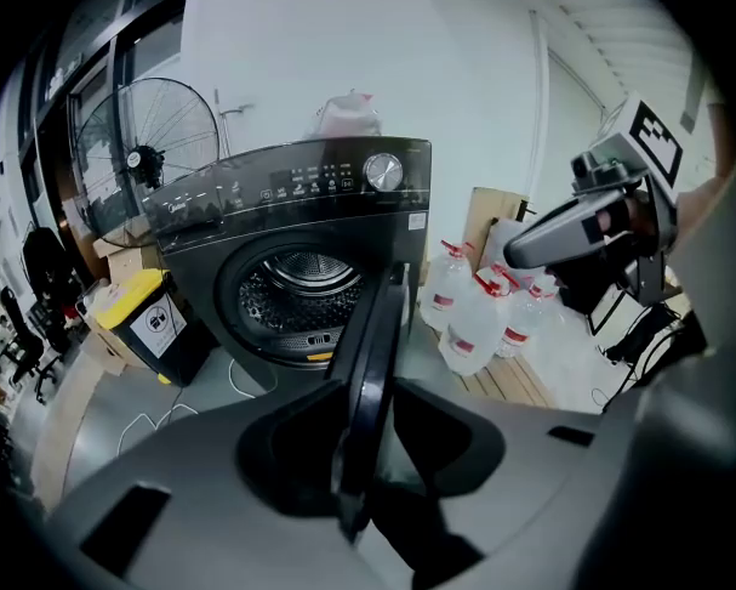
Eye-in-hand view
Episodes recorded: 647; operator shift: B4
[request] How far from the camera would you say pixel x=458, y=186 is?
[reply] Roughly 102.5cm.
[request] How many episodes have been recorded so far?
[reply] So far, 647 episodes have been recorded.
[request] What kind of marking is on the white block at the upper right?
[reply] It has a blocky black-and-white square pattern, like a printed tracking marker.
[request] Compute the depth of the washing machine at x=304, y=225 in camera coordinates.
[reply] About 30.5cm.
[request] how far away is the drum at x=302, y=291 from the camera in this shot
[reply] Roughly 85.4cm from the viewpoint.
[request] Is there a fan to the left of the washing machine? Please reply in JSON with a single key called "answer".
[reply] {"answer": "yes"}
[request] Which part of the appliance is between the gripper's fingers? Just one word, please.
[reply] Door
